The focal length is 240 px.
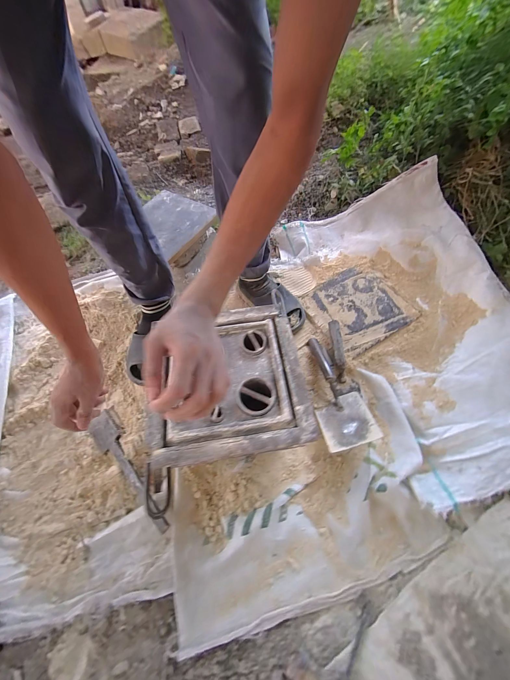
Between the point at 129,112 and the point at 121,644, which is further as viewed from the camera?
the point at 129,112

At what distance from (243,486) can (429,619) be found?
373mm

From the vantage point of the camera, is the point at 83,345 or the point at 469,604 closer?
the point at 83,345

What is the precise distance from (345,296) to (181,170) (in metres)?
0.955

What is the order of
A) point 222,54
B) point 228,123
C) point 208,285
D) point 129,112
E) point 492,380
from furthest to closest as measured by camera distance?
point 129,112, point 492,380, point 228,123, point 222,54, point 208,285

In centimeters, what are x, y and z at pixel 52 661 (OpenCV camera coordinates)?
(-34.0, 53.9, 40.1)

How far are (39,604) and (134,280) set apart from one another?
63.5cm

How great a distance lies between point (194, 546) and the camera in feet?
1.510

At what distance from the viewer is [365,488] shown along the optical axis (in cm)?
46.8

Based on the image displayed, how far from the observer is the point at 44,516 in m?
0.506

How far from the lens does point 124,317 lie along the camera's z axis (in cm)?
70.6

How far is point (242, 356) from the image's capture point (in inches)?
16.39

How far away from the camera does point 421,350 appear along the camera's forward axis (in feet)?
1.928

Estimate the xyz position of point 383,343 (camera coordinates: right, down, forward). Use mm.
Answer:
(325, 9, 606)

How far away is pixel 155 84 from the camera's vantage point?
4.605 ft

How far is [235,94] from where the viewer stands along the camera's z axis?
0.330 m

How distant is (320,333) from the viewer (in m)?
0.649

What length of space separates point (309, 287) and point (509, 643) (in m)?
0.776

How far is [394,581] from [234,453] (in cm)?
39.4

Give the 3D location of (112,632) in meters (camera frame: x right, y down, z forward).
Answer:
(-0.248, 0.511, 0.418)

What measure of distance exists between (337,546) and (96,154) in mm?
784

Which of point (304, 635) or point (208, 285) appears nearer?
point (208, 285)

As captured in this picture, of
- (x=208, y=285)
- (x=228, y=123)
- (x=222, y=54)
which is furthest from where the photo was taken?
(x=228, y=123)
